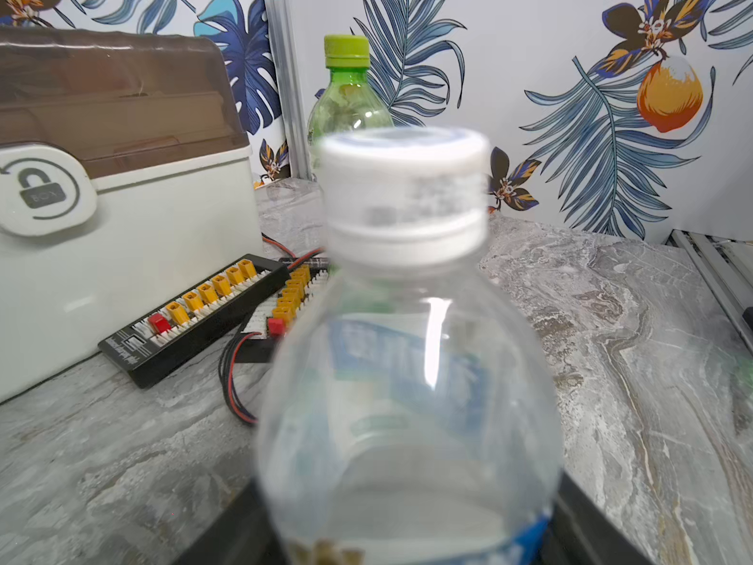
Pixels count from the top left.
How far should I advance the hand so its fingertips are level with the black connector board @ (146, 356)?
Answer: 12.5 cm.
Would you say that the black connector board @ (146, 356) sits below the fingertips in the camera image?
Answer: No.
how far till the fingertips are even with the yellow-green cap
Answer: 18.5 cm.
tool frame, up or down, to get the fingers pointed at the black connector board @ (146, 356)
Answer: Down.
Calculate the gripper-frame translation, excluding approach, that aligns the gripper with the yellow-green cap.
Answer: Left: 4.4 cm and up: 11.5 cm.
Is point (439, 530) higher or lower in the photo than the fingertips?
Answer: Lower.
